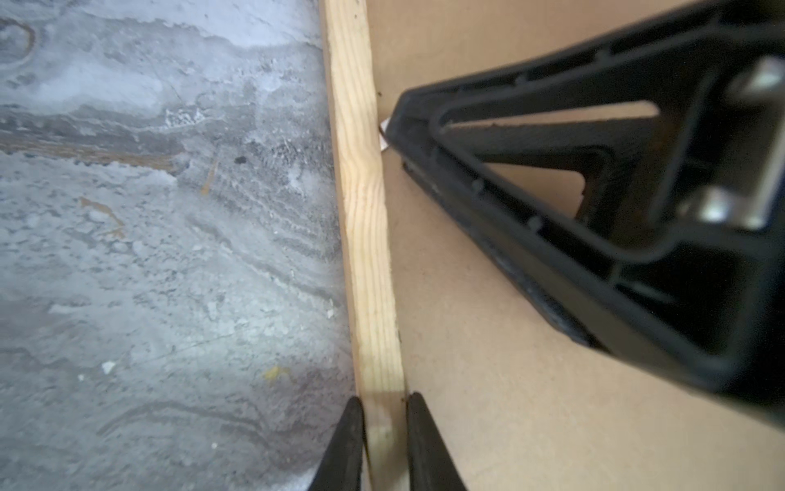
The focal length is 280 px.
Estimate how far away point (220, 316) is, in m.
0.097
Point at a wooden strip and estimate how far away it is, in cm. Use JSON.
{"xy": [380, 381], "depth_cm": 8.7}
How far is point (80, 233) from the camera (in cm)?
8.9
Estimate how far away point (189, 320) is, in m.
0.095
